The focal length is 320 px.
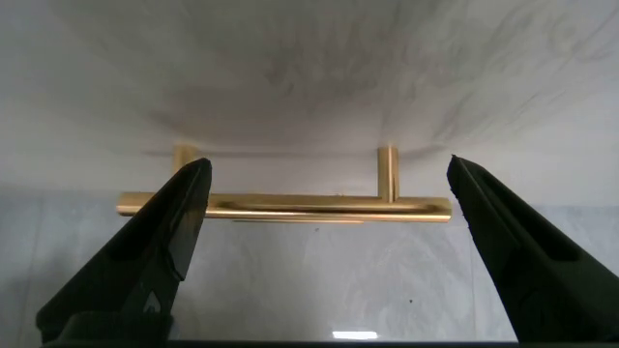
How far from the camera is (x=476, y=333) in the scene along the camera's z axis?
1.760 feet

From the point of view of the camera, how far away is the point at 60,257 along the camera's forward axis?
0.538 metres

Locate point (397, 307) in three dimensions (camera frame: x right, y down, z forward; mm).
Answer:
(150, 230, 535)

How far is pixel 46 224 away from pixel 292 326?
1.506ft

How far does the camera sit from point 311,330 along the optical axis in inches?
21.09

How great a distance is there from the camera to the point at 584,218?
0.495 m

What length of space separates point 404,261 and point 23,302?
0.654 m

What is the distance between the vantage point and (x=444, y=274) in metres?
0.547

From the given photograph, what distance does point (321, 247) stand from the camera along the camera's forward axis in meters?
0.555

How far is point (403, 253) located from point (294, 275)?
0.637ft

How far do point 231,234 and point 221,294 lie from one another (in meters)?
0.104

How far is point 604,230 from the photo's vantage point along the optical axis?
1.615ft

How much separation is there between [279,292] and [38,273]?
16.28 inches

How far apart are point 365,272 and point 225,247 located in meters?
0.246

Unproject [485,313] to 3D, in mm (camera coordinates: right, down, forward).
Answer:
(303, 242, 537)

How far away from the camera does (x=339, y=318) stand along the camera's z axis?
21.04 inches

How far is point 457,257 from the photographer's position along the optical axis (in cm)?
55.1

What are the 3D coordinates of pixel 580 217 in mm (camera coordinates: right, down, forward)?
(431, 72, 496)
